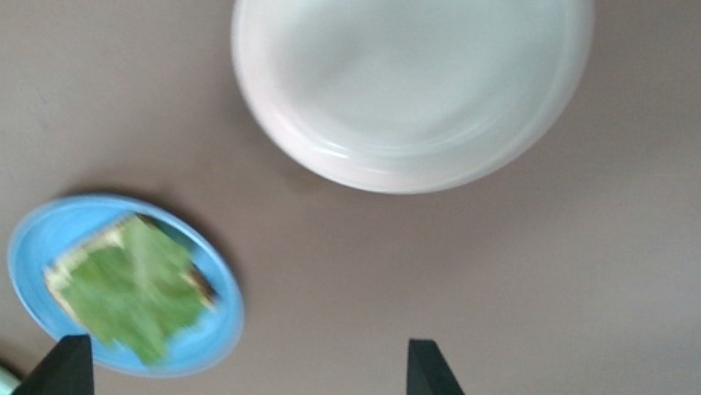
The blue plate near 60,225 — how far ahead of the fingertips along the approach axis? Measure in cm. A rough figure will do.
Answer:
27
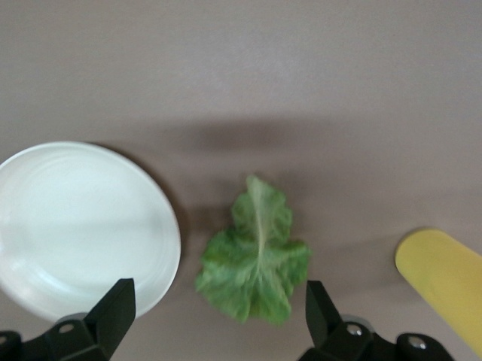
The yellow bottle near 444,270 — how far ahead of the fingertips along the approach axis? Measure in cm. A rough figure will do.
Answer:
8
